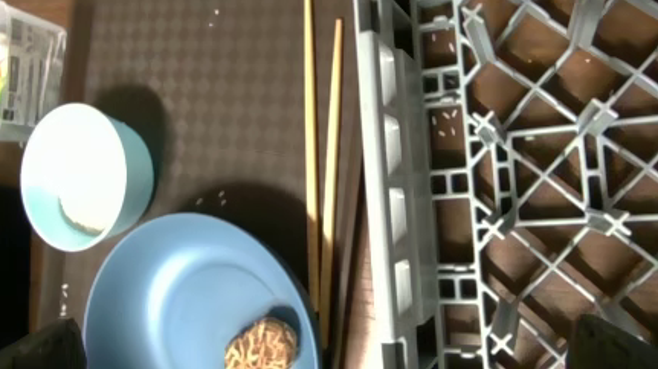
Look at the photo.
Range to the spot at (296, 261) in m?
0.373
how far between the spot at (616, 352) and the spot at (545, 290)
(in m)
0.241
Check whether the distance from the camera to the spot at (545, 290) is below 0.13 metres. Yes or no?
No
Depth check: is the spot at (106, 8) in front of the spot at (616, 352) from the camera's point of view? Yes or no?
No
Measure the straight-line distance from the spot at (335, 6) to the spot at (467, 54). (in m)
0.107
